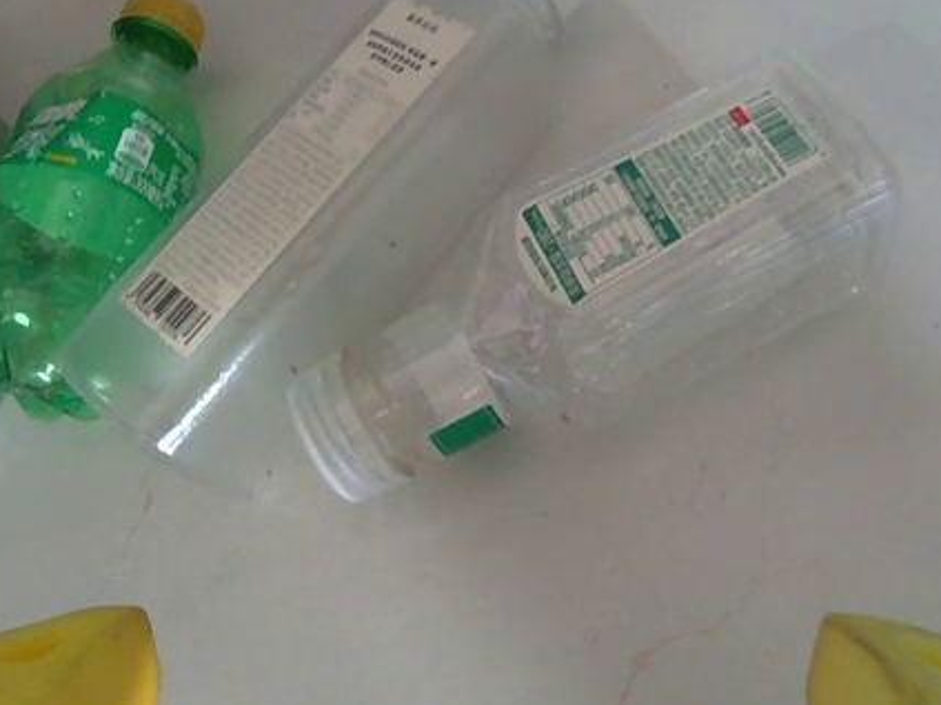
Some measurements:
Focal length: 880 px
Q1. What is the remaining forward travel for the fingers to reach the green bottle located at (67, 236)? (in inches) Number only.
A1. 7.4

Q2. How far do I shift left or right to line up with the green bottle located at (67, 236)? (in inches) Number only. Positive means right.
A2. -5.1

